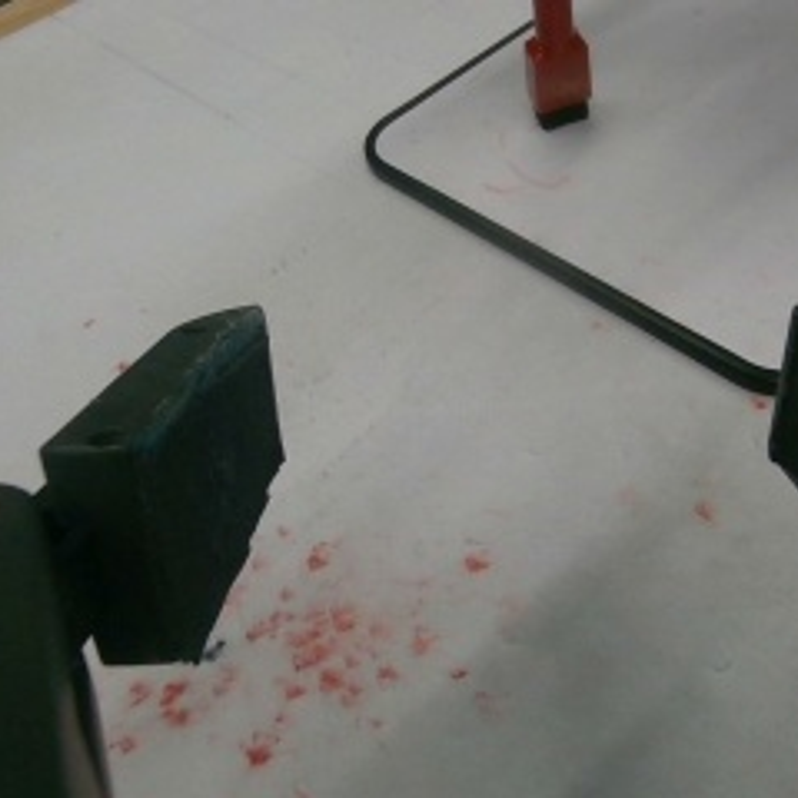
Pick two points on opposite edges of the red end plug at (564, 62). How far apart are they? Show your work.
Actual span ≈ 1.6 cm
Opposite edges: (530, 66), (586, 60)
Span in pixels = √((586 - 530)² + (66 - 60)²) = 56 px
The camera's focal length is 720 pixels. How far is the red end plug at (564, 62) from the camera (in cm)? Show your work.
Distance = focal length · actual span / span in pixels = 720 · 1.6 / 56 = 20.6 cm
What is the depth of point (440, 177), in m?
0.21
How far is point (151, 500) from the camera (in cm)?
7.4
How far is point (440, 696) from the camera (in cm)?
12.7
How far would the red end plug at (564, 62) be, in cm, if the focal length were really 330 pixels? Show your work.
Distance = focal length · actual span / span in pixels = 330 · 1.6 / 56 = 9.4 cm
